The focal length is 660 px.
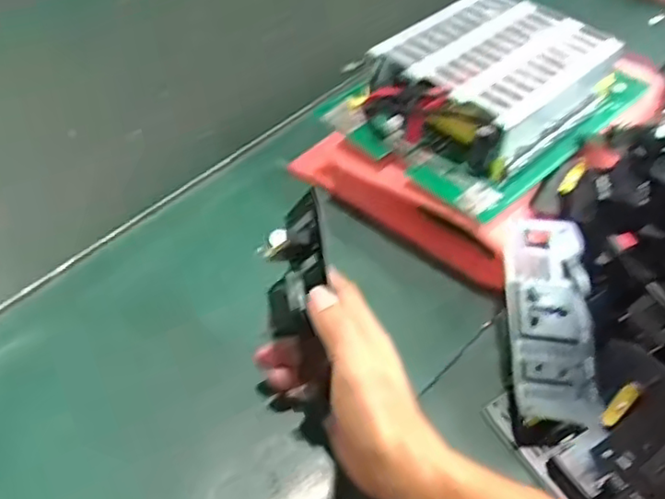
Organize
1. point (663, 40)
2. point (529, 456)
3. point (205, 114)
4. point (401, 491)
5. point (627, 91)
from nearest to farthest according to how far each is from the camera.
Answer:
point (401, 491) < point (529, 456) < point (627, 91) < point (663, 40) < point (205, 114)

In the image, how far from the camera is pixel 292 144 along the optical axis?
0.617 metres

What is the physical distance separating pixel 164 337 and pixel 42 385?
8.8 centimetres

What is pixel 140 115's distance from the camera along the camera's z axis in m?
0.862

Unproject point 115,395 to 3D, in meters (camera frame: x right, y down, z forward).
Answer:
(-0.155, 0.105, 0.471)

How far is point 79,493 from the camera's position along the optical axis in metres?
0.447

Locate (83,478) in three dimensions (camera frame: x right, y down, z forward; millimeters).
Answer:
(-171, 157, 451)

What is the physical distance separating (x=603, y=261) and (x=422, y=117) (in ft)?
0.605

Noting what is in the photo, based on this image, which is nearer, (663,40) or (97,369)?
(97,369)

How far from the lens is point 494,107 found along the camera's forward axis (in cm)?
48.1

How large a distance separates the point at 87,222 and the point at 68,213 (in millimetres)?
27

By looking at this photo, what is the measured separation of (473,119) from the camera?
1.630ft

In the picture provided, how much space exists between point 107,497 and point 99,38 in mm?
616

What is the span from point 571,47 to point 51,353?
1.510ft

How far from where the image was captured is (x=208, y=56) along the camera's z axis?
822 mm

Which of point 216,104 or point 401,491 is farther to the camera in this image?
point 216,104

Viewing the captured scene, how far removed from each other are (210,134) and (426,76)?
400 millimetres

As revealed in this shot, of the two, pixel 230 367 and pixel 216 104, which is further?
pixel 216 104

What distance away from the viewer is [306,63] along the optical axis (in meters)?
0.758

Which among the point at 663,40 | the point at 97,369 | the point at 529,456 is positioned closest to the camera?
the point at 529,456

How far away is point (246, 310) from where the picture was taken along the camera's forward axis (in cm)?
48.3

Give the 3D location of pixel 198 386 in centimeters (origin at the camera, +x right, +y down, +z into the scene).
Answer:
(-9.7, 9.9, 47.3)

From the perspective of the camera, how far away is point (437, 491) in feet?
1.095
